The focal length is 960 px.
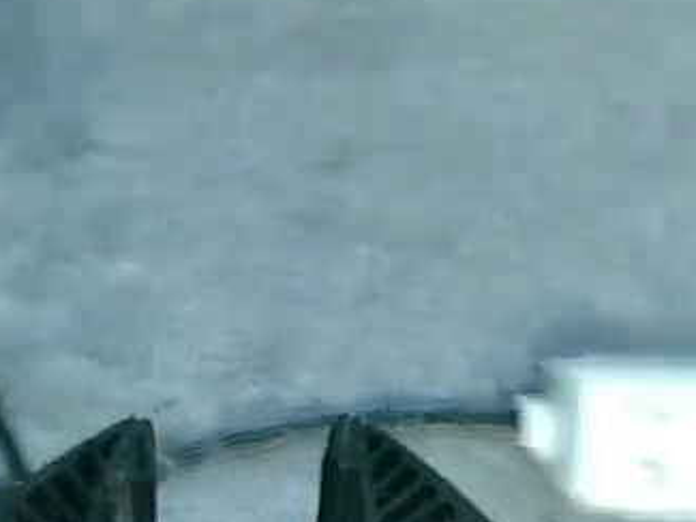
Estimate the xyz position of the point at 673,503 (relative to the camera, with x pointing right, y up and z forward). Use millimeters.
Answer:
(71, -54, 222)

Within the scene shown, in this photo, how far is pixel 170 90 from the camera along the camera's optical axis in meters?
0.209

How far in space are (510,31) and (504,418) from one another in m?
0.089

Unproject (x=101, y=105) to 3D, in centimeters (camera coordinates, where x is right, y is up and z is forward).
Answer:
(-5.3, 3.4, 20.6)

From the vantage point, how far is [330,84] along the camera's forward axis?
8.59 inches

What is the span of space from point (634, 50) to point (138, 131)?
0.117m

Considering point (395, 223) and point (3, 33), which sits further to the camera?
point (395, 223)

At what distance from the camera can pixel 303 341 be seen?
0.721 ft

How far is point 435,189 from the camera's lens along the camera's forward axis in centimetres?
22.5

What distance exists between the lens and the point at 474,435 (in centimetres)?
23.0

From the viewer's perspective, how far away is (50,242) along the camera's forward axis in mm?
204

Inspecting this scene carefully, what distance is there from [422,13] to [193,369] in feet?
0.313

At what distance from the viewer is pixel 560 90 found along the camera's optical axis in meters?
0.231

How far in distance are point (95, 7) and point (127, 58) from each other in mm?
13

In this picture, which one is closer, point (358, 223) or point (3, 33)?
point (3, 33)

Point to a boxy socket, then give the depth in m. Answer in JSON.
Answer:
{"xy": [662, 443], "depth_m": 0.220}

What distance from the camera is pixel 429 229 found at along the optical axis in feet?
0.739
